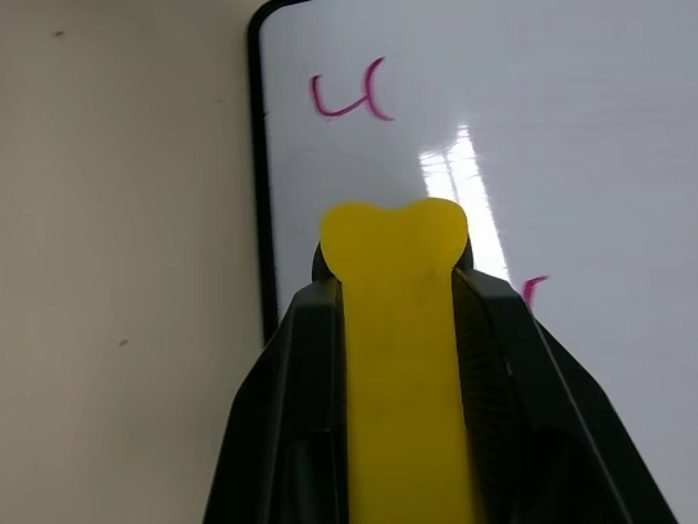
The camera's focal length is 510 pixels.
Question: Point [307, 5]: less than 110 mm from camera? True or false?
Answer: False

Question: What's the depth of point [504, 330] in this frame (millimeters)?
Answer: 70

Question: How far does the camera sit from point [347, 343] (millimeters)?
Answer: 86

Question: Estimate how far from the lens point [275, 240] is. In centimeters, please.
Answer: 14.9

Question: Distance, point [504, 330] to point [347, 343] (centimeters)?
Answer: 2.7

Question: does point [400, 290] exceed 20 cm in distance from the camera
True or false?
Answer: False

